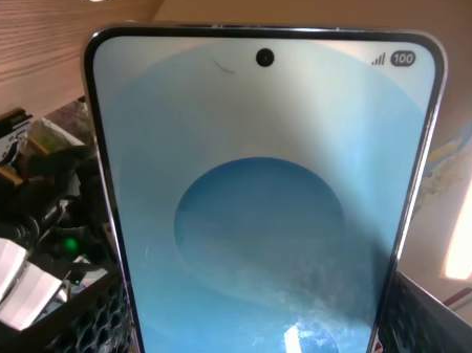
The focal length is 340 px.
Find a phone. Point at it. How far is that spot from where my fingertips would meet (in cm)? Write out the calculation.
Where the fingertips would meet: pixel (253, 286), depth ≈ 9.5 cm
Phone: pixel (263, 123), depth ≈ 7.1 cm
Forward = object depth - fingertip depth = 7.1 - 9.5 = -2.4 cm
Right of the fingertips ≈ 0.2 cm
Down from the fingertips ≈ -4.3 cm
Distance = sqrt(forward^2 + right^2 + down^2) = sqrt((-2.4)^2 + 0.2^2 + (-4.3)^2) = 4.9 cm
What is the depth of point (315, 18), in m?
0.794
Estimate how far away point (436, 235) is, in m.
2.428
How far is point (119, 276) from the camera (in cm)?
8.5
